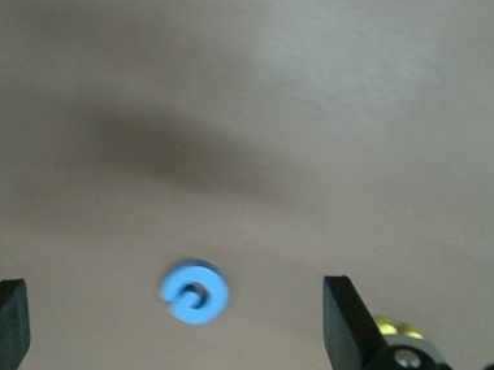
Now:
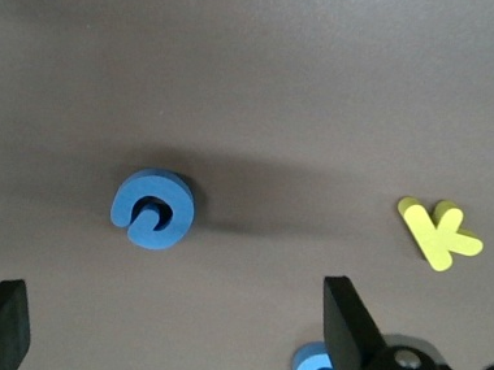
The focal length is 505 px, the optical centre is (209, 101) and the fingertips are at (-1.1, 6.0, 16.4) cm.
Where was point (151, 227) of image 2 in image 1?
[192, 306]
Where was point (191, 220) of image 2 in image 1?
[225, 303]
